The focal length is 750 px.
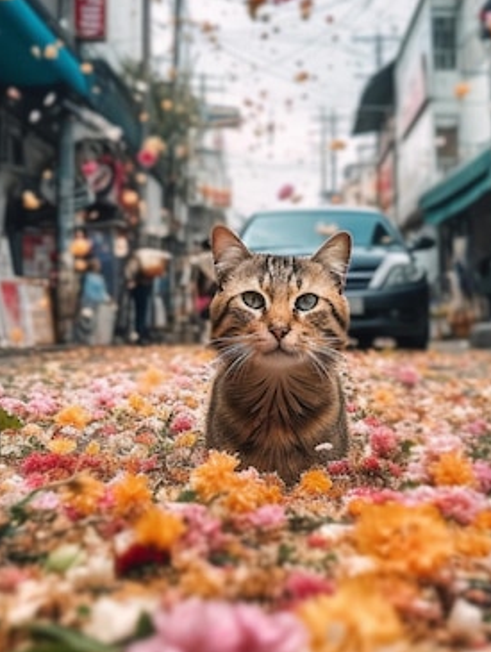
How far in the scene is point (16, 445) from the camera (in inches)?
121

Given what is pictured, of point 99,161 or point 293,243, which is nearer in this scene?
point 293,243

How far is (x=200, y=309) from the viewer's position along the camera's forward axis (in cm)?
1298

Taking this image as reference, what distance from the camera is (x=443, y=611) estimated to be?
1.21 meters

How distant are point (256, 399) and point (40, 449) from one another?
0.95 metres

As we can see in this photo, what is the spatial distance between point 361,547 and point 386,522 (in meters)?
0.08

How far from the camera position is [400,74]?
3668 cm

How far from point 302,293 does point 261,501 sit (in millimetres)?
1125

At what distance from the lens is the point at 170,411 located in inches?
152

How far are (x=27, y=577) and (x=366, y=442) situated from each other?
2.01m

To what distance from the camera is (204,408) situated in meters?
3.72

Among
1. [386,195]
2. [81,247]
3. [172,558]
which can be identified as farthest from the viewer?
[386,195]

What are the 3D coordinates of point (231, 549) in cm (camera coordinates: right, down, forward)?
(-3, 41, 139)

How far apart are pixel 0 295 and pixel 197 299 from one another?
10.8 feet

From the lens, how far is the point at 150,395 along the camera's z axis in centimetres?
430

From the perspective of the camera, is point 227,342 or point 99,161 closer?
point 227,342

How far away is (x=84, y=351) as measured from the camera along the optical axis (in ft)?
35.7

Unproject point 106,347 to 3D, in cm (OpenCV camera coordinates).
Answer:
(-231, 35, 1261)

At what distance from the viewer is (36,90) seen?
41.3 ft

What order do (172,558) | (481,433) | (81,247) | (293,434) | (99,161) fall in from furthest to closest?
1. (99,161)
2. (81,247)
3. (481,433)
4. (293,434)
5. (172,558)

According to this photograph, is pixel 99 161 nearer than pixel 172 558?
No

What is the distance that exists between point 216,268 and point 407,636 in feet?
6.90

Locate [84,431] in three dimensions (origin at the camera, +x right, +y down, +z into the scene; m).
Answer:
(-0.75, 0.49, 3.57)
